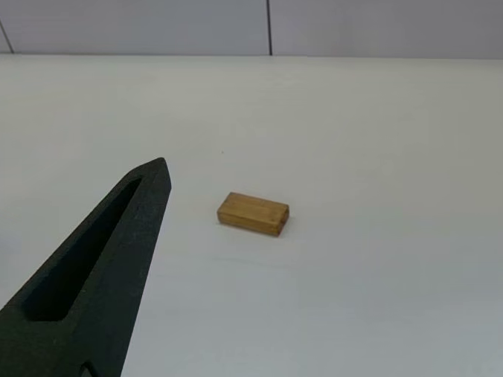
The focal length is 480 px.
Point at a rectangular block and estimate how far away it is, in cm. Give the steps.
Position in the image: (245, 212)
Edges: (221, 205), (286, 221)
Size in the image = √((286 - 221)² + (221 - 205)²) = 67 px
Real size ≈ 5.9 cm
Distance = focal length × real size / size in the image = 480 × 5.9 / 67 = 42.3 cm
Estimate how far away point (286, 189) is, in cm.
45.0
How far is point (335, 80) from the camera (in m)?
0.630
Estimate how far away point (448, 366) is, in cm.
30.7
